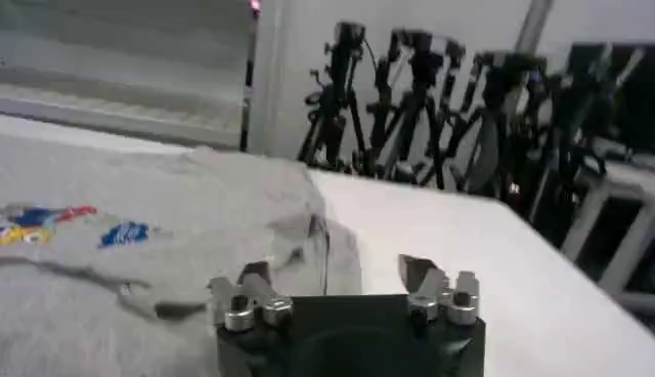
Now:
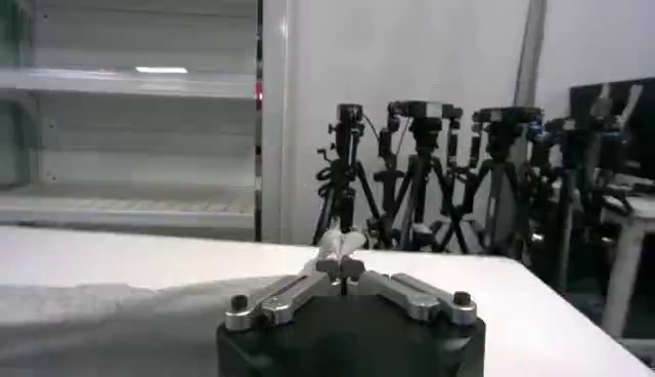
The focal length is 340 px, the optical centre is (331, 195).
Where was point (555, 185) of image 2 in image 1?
[540, 140]
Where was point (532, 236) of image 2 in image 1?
[509, 187]
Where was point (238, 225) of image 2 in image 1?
[221, 141]
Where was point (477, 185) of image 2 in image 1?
[464, 131]
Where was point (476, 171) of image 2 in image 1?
[466, 117]
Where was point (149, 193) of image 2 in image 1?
[121, 95]
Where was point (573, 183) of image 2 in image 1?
[556, 141]
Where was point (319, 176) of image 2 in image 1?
[309, 100]
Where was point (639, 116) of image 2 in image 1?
[633, 82]
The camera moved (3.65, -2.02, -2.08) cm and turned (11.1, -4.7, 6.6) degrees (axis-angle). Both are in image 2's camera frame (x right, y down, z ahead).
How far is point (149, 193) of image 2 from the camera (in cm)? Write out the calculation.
Match in image 1: (121, 95)
Lens distortion: small
Without the rotation = (121, 95) rotated by (-11.1, 4.7, -6.6) degrees = (158, 187)
Disparity in x = 158 - 149 = 9 px, too small to triangulate
Depth by eye ~ 118.3 cm
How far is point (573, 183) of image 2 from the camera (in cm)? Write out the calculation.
Match in image 1: (556, 141)
Lens distortion: small
Without the rotation = (556, 141) rotated by (-11.1, 4.7, -6.6) degrees = (589, 178)
Disparity in x = 589 - 573 = 16 px
Pixels from centre = 589 - 331 = 258 px
Depth = (focal length * move right - pixels from centre * move ahead) / disparity = (340 * 3.65 - 258 * (-2.08)) / 16 = (1241 - (-536.64)) / 16 = 1777.64 / 16 = 111.1 cm
